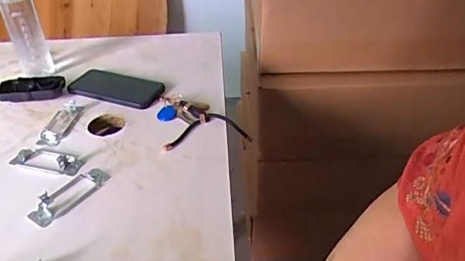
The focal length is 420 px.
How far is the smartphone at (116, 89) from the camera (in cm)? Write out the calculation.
Edges: (74, 81), (159, 98)
Actual size parallel to the image plane ≈ 15.6 cm
Size in pixels = sqrt((159 - 74)^2 + (98 - 81)^2) = 87 px
Depth = focal length * actual size / size in pixels = 420 * 15.6 / 87 = 75.3 cm
